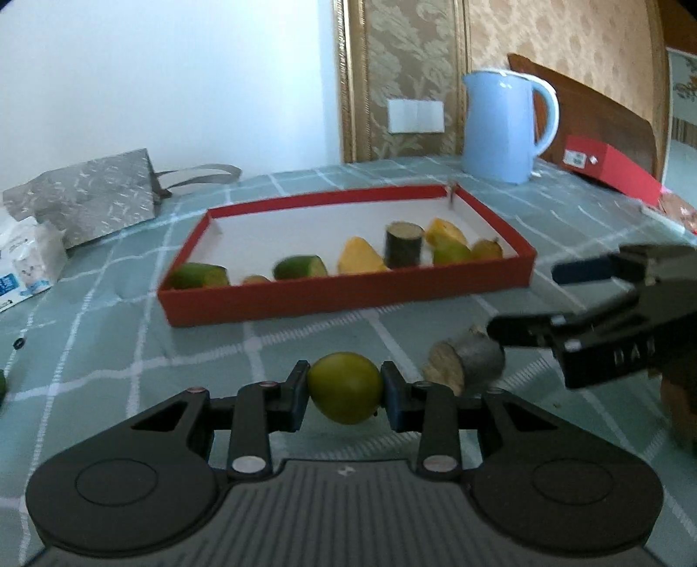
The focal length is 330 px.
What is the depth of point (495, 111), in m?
0.517
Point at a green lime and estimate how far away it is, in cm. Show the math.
Location: (344, 387)
Endpoints: (345, 351), (345, 425)
Apparent span = 425 - 351 = 74 px
Actual span ≈ 3.1 cm
Distance = focal length · actual span / apparent span = 330 · 3.1 / 74 = 13.8 cm
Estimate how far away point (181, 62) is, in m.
0.551
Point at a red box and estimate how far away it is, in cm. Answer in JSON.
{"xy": [610, 164], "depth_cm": 55.1}
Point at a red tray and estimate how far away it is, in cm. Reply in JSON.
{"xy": [349, 293], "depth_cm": 24.0}
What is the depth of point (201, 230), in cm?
34.1
